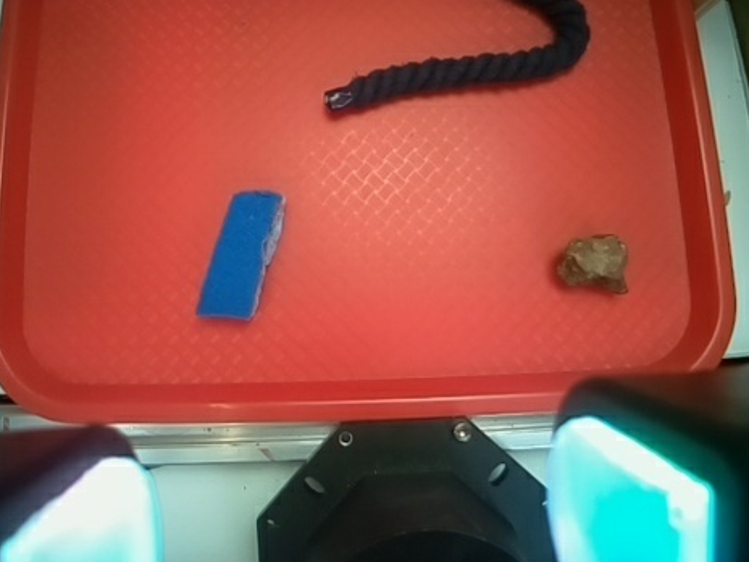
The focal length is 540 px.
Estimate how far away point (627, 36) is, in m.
0.309
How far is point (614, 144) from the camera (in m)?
0.302
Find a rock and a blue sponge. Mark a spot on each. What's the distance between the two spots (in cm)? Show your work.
Rock: at (594, 262), depth ≈ 26.5 cm
Blue sponge: at (244, 254), depth ≈ 27.3 cm
Gap across the image ≈ 17.7 cm
Depth gap = 27.3 − 26.5 = 0.8 cm
Straight-line distance = √(gap across the image² + depth gap²) = √(17.7² + 0.8²) = 17.7 cm
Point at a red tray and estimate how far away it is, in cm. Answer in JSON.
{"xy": [112, 91], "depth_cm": 29.9}
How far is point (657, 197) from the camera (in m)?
0.298
